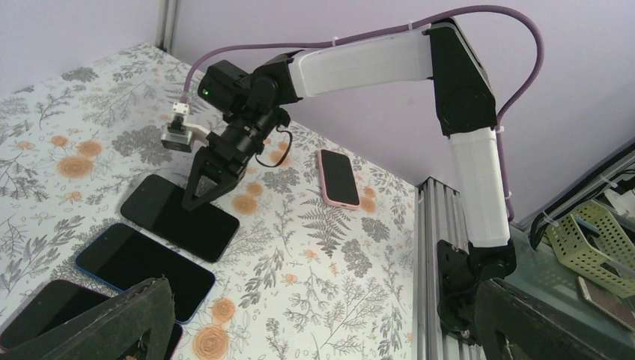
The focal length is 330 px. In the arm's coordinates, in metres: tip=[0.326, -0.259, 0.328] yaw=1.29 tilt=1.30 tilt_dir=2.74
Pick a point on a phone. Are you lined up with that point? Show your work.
Phone: at (124, 258)
Going straight down, the gripper lands: below the picture
Error right in the picture ≈ -0.127 m
Error up in the picture ≈ 0.172 m
Picture right, in the arm's axes = (cos(yaw), sin(yaw)) = (cos(1.29), sin(1.29)) = (0.277, 0.961)
Picture up, in the arm's axes = (-sin(yaw), cos(yaw)) = (-0.961, 0.277)
Move = error right × picture right + error up × picture up = -0.127 × (0.277, 0.961) + 0.172 × (-0.961, 0.277) = (-0.200, -0.074) m
Goal = tip + move = (0.326, -0.259) + (-0.200, -0.074) = (0.126, -0.333) m
Length of the move = √((-0.200)² + (-0.074)²) = 0.213 m
Lined up (within 0.02 m)? 0.213 ≥ 0.02, so no
